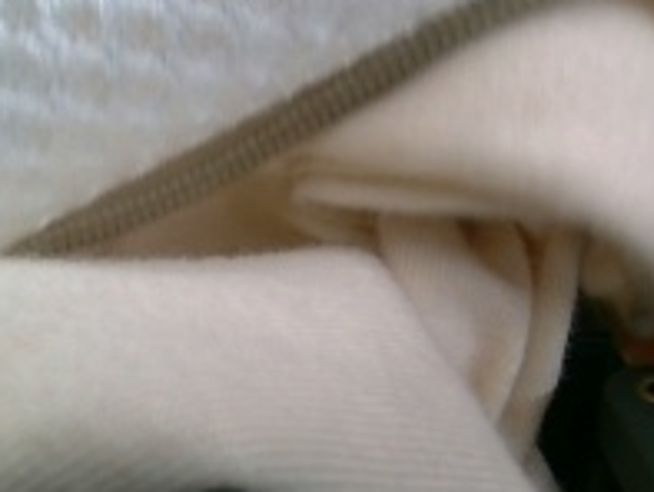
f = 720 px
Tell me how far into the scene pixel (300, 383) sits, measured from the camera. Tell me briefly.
Approximately 6.5 centimetres.
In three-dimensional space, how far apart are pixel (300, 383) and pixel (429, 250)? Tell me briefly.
About 2.4 centimetres, straight-line.
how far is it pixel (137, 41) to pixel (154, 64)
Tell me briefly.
It comes to 0.3 centimetres.
